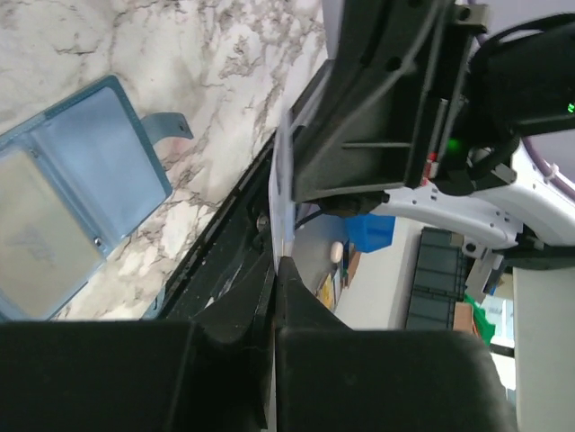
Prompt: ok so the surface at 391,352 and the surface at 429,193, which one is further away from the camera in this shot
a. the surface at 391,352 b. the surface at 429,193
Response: b

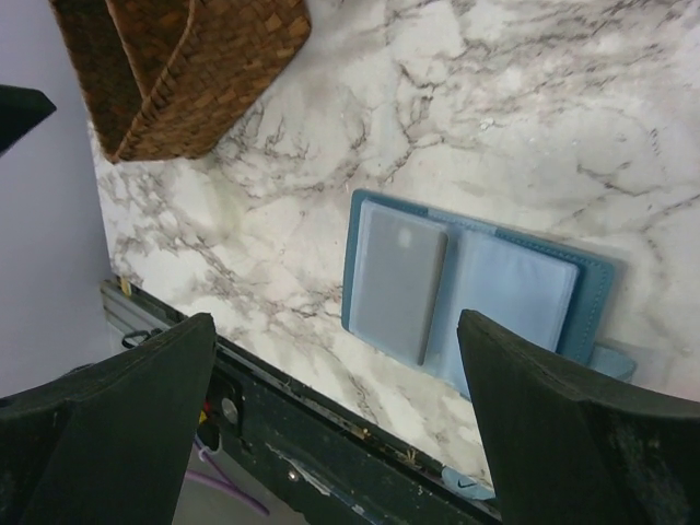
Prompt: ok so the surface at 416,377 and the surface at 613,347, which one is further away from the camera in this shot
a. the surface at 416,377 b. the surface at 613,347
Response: a

